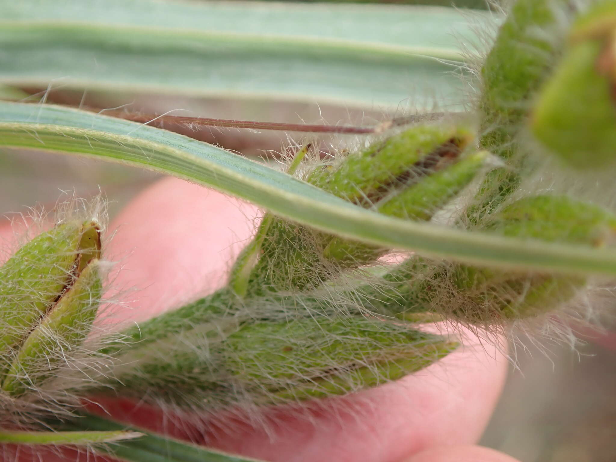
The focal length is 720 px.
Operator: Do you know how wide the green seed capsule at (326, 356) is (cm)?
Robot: about 0.4 cm
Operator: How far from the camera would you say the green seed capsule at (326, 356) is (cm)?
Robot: about 3.4 cm
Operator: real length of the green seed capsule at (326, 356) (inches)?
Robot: about 0.4 in
